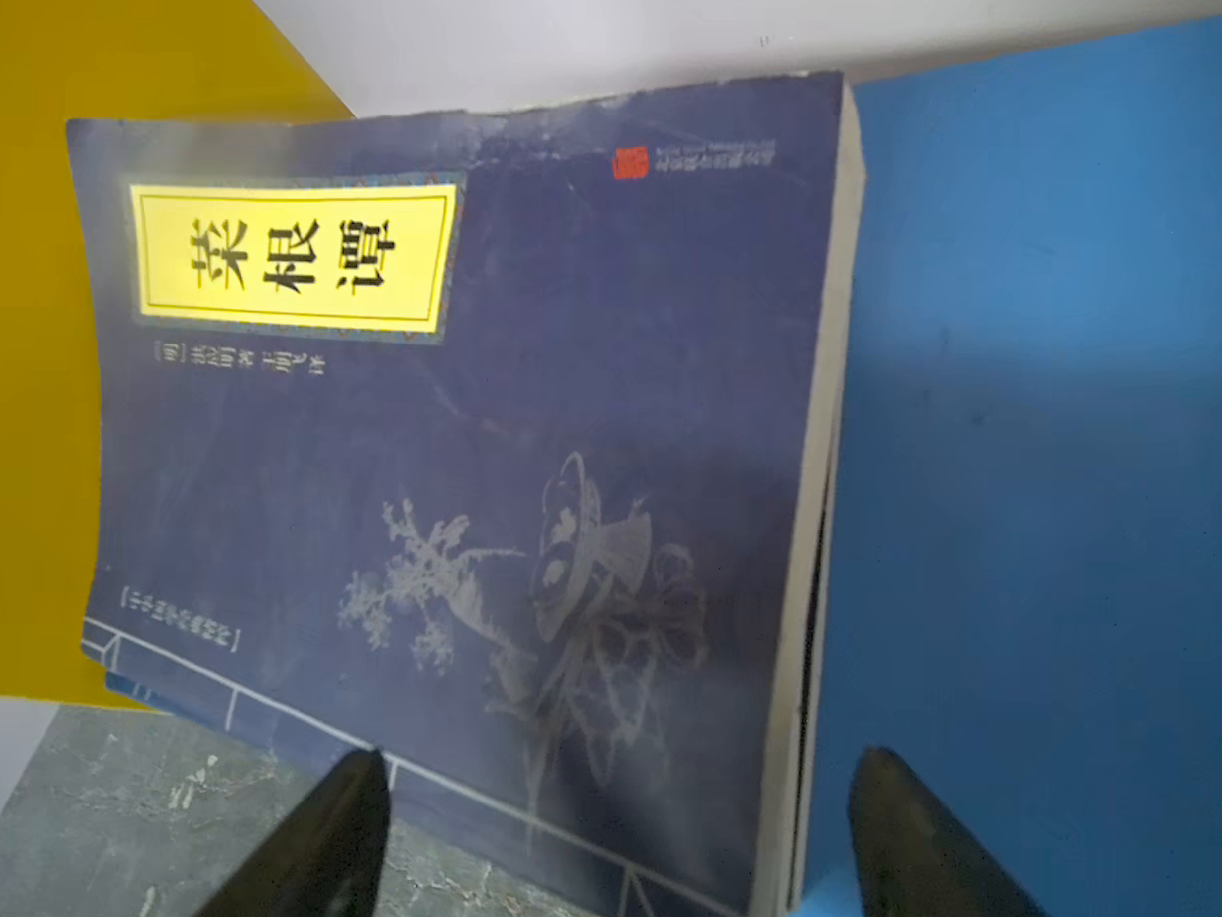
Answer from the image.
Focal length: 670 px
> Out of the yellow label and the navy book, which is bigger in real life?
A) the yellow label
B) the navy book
B
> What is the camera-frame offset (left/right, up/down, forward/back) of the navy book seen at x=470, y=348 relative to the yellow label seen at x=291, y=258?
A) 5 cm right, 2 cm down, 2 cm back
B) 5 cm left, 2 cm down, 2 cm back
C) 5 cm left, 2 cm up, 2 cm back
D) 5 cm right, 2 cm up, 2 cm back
A
